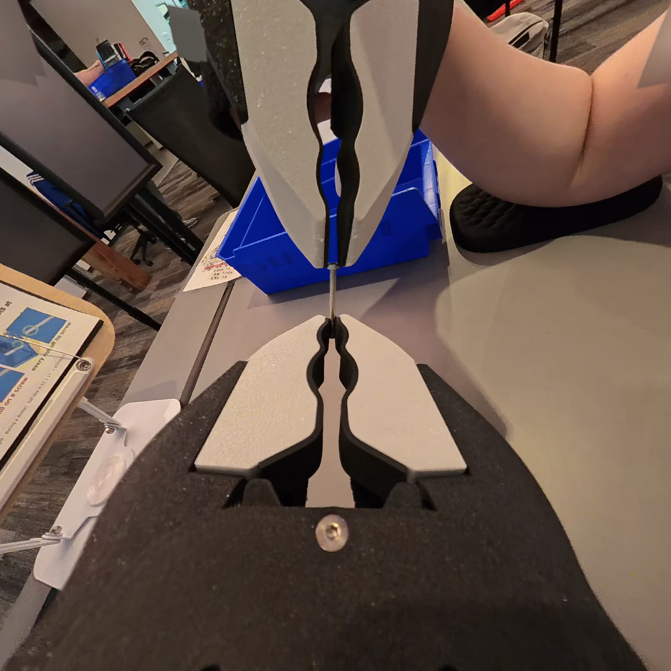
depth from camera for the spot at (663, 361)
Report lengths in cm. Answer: 20.3 cm
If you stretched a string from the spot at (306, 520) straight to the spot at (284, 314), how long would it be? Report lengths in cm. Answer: 38.5 cm
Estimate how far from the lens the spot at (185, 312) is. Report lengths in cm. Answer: 57.1 cm
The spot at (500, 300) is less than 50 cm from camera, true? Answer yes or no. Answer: Yes
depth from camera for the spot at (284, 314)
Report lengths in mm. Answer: 424 mm
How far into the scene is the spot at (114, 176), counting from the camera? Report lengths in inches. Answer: 28.8 in
